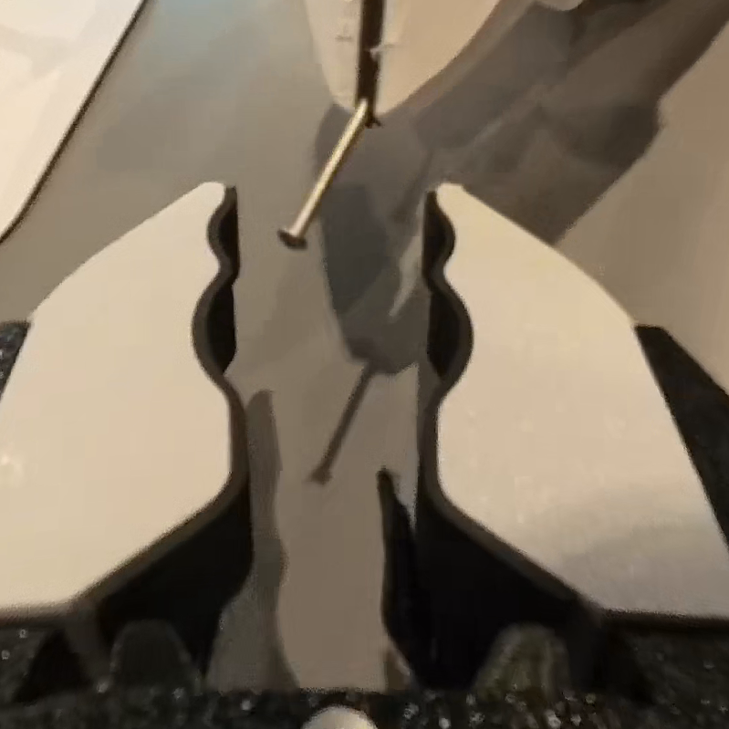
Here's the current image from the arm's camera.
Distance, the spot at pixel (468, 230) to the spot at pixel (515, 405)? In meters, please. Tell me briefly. Best guess: 0.037 m.
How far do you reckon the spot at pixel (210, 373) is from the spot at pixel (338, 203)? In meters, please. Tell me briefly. Just about 0.132 m.
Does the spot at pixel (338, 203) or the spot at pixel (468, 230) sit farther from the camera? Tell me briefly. The more distant is the spot at pixel (338, 203).
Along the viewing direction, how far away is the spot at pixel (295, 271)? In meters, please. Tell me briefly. It's about 0.204 m away.
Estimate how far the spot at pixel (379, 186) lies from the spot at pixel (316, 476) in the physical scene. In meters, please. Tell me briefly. roughly 0.084 m
